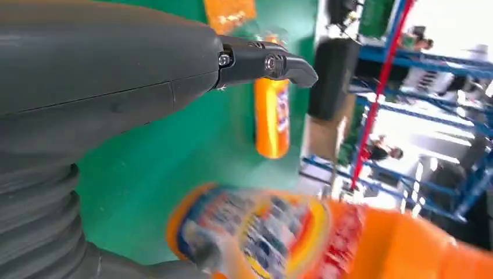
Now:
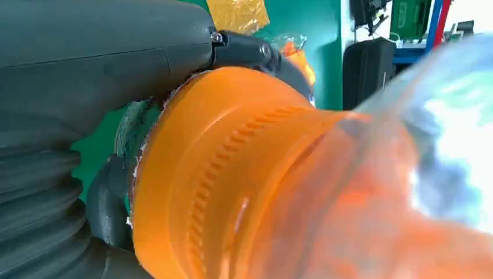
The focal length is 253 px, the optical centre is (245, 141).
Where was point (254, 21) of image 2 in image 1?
[243, 13]
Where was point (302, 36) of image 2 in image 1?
[283, 31]
